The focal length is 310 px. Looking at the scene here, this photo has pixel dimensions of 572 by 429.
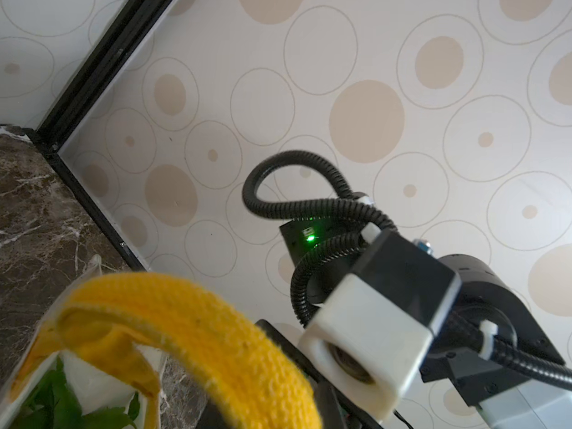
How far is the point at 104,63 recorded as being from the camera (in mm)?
499

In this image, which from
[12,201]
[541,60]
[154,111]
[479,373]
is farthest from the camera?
[154,111]

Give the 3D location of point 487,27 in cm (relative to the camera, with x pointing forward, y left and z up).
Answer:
(37.3, -24.8, 21.5)

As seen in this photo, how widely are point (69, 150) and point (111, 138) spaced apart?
0.326 feet

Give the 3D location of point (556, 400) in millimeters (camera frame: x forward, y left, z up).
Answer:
(163, -154, -99)

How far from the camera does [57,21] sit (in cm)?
42.4

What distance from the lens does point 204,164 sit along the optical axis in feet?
1.723

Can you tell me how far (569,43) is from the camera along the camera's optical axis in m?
0.354

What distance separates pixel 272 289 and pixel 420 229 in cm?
26.8

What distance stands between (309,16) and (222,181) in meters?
0.263

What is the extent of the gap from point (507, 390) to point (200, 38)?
0.530 metres

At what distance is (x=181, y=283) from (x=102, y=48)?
1.805ft

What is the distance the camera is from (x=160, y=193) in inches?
22.18

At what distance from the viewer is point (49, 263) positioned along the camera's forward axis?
0.429 metres

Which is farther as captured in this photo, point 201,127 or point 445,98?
point 201,127

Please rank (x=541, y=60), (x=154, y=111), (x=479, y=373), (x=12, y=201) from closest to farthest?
(x=479, y=373), (x=541, y=60), (x=12, y=201), (x=154, y=111)

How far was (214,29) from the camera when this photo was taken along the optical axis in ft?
1.539

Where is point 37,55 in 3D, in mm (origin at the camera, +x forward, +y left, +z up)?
(446, 342, 204)

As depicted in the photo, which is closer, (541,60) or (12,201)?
(541,60)

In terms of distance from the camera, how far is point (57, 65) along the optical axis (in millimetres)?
480

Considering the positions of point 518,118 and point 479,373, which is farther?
point 518,118

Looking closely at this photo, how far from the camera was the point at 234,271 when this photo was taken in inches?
22.03

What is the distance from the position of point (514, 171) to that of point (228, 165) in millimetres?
416
